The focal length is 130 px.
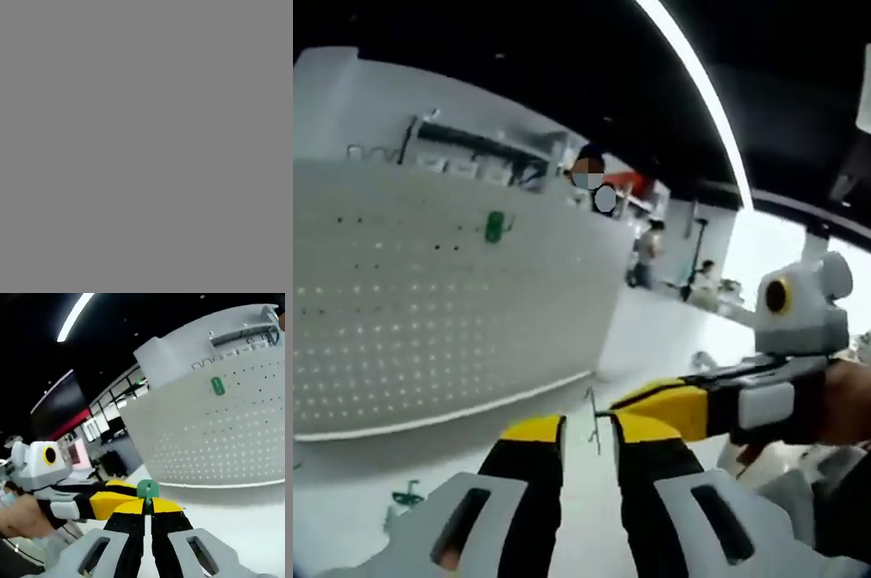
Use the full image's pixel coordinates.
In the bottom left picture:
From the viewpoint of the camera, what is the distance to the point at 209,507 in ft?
0.963

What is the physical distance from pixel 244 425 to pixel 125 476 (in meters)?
2.593

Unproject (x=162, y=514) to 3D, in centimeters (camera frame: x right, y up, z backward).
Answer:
(1.4, -5.5, -7.5)

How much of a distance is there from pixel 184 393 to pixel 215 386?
8.6 centimetres

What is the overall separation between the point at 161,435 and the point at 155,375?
2.605 metres

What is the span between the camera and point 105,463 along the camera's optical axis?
2663 millimetres

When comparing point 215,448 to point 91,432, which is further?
point 91,432

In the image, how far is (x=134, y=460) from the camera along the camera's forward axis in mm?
2539

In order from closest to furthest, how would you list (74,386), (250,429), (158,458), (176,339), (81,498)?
(81,498) < (250,429) < (158,458) < (74,386) < (176,339)

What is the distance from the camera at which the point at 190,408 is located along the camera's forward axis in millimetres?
313

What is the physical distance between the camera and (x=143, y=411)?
0.419 m

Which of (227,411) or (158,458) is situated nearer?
(227,411)

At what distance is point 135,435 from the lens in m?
0.496

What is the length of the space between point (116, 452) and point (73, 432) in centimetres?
189.7

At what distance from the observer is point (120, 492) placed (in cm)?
14.1

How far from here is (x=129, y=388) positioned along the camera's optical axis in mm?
4076

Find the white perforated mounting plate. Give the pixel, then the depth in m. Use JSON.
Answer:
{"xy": [252, 430], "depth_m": 0.222}

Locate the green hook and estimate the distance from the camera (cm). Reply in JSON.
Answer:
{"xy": [147, 489], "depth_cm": 12.4}

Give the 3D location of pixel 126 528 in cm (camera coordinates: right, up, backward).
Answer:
(-1.0, -5.4, -5.8)
